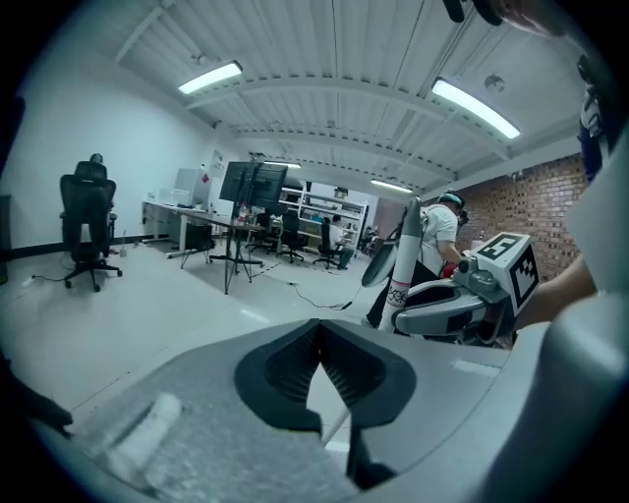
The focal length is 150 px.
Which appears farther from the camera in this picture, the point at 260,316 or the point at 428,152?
the point at 428,152

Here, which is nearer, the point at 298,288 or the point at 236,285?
the point at 236,285

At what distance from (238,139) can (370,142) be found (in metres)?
3.358

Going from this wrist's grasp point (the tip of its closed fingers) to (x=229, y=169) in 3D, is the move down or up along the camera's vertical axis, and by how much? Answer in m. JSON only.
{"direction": "up", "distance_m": 1.386}

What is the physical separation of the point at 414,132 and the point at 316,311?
10.249 feet

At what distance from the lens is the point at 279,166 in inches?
77.01

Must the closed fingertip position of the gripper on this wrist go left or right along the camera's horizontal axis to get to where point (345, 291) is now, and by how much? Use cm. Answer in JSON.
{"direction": "right", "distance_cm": 44.3}

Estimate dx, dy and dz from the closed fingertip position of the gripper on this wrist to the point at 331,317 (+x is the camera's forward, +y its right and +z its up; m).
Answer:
(1.329, 0.147, -0.674)

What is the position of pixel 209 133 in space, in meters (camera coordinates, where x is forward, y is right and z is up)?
(2.408, -2.415, 2.595)

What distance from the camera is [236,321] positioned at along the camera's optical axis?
1.040 m

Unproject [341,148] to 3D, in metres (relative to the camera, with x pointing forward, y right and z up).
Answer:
(3.162, 0.598, 2.386)

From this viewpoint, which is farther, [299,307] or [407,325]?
[299,307]

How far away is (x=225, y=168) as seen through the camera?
3142mm

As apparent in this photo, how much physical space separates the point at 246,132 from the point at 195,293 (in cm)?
387.0

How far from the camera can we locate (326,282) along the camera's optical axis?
2444mm

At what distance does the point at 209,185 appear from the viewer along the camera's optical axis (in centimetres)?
252.9

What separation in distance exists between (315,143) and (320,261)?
298.5cm

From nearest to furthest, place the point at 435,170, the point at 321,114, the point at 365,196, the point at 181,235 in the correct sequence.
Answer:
the point at 181,235 < the point at 321,114 < the point at 435,170 < the point at 365,196

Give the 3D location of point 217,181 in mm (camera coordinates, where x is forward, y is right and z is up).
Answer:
(3015, -2389, 1605)

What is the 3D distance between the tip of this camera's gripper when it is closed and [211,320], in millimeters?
1285

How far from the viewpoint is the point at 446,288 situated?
0.158 metres

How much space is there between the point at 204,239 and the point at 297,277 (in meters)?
1.848

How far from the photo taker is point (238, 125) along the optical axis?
2.690 meters

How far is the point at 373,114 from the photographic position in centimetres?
178.9

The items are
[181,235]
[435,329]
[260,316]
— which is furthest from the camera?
[181,235]

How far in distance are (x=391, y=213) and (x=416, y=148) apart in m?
2.091

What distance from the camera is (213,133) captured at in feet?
8.210
